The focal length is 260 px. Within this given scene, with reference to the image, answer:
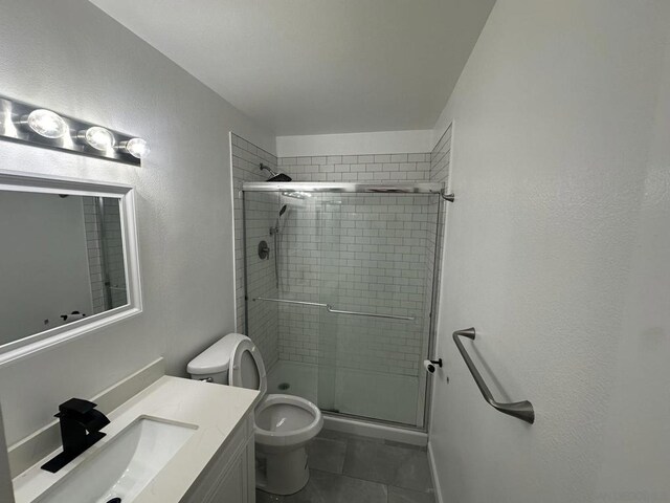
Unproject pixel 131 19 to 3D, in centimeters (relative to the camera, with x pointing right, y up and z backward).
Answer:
(-87, 99, -113)

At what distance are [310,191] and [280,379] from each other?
1.86 metres

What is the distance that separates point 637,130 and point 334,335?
92.7 inches

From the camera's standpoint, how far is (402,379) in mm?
2484

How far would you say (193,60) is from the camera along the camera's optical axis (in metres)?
1.42

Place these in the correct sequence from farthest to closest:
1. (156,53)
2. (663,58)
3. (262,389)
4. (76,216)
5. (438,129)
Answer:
1. (438,129)
2. (262,389)
3. (156,53)
4. (76,216)
5. (663,58)

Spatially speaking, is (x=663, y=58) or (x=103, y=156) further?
(x=103, y=156)

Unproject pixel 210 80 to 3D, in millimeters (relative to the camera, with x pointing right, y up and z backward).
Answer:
(-760, 1049, -1623)

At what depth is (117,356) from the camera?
119cm

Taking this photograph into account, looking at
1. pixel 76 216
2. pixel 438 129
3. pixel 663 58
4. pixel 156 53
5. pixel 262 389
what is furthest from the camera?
pixel 438 129

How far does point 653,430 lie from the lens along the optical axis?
362mm

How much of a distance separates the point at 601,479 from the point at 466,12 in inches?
58.2

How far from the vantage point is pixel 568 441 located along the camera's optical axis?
21.1 inches

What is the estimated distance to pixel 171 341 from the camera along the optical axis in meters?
1.48

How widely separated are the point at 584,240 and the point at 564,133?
0.25 m

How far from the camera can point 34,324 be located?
2.99ft

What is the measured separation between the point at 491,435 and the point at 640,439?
0.63m

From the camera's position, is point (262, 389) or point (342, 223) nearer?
point (262, 389)

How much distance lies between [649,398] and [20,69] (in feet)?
5.62

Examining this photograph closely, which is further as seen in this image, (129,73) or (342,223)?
(342,223)

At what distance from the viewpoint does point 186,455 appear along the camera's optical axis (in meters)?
0.95

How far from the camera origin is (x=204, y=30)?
3.92 ft

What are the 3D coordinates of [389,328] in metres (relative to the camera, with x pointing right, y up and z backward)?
(0.50, -0.71, -2.43)
